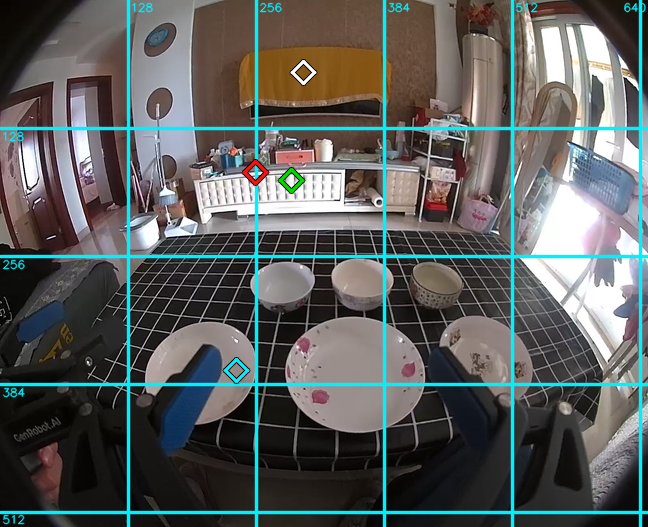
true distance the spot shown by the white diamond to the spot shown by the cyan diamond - 6.4 feet.
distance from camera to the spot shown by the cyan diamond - 1.0 feet.
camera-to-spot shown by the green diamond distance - 5.4 feet.
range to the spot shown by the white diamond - 4.5 feet.
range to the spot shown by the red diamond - 5.2 feet.
